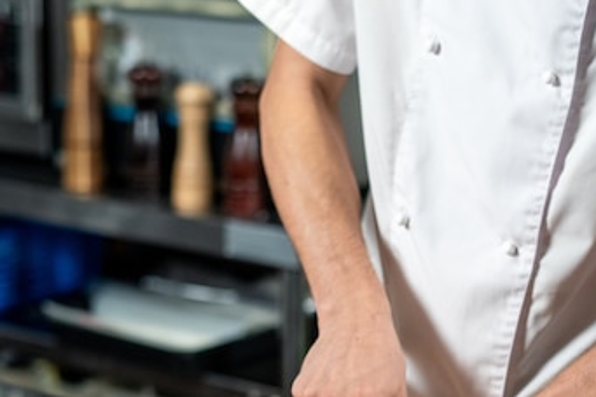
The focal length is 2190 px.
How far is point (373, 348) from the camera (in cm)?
211.7
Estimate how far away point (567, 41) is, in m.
2.128
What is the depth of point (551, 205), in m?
2.186
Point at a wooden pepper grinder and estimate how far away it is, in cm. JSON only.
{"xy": [83, 109], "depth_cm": 338.5}
